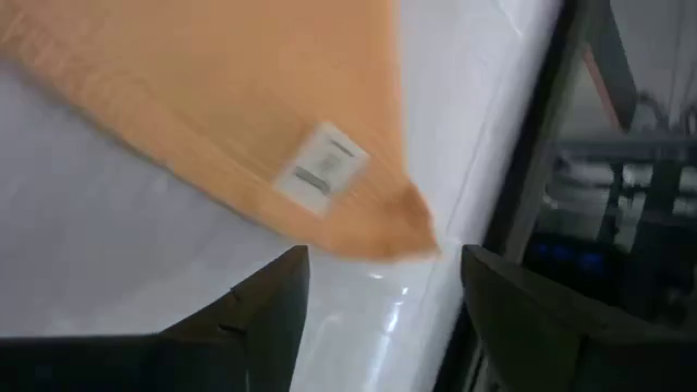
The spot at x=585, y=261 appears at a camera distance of 183.7 centimetres.
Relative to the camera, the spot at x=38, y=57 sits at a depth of 8.6 centimetres.
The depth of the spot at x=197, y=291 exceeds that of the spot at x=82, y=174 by 2.3 centimetres.
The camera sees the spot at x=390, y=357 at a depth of 19.5 centimetres.
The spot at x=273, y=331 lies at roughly 7.1 centimetres from the camera.
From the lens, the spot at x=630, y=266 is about 172.8 centimetres away.
